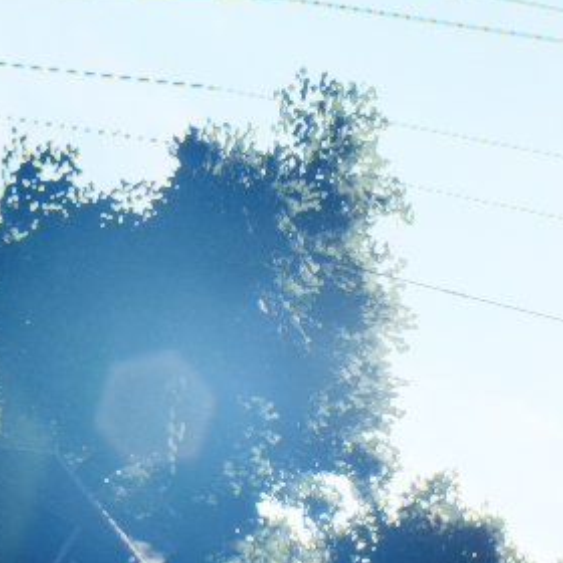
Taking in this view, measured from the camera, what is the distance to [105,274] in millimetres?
33664

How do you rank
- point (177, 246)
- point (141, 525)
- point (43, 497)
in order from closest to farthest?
1. point (43, 497)
2. point (177, 246)
3. point (141, 525)

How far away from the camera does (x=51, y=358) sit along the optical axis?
119 ft

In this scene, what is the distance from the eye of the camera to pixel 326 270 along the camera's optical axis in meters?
37.7

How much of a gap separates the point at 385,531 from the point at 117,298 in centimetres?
3792

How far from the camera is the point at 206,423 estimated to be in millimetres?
34502

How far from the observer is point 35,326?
38.5 m

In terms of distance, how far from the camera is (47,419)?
42475 mm

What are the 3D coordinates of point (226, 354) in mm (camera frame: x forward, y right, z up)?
(34139, -2908, -4099)

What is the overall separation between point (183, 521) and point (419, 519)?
1033 inches

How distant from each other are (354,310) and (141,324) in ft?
51.0

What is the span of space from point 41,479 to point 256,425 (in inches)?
685

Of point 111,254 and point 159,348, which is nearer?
point 159,348

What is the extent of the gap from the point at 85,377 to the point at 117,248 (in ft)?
22.3

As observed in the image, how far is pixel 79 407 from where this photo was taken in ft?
104

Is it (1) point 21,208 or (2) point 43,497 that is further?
(1) point 21,208

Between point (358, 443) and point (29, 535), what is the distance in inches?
1023

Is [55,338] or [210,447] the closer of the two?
[210,447]

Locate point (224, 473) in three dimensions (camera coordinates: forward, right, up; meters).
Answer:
(33.84, -3.09, -10.54)

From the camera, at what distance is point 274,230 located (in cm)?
3272

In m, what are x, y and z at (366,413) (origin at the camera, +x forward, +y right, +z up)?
(46.99, 6.42, -10.06)

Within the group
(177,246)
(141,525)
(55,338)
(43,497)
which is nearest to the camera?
(43,497)

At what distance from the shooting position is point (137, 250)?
105 ft
